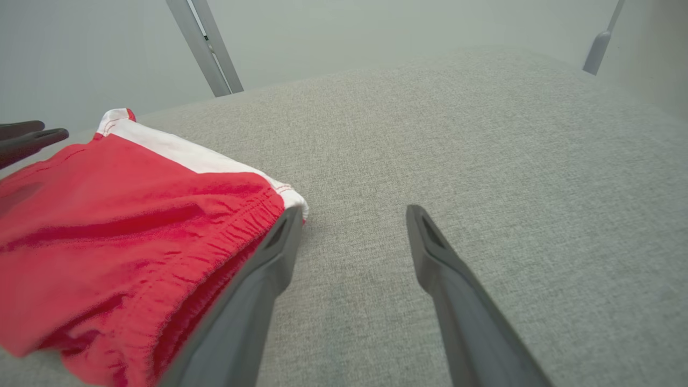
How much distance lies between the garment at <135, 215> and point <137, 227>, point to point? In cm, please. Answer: 0.7 cm
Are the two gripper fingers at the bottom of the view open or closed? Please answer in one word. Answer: Open
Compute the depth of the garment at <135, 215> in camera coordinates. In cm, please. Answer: 14.5 cm
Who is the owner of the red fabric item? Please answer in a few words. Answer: Cannot be determined from the photo.
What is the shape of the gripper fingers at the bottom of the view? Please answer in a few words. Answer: Long, narrowing towards the tips
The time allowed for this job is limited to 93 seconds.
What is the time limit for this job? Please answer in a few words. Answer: 93 seconds
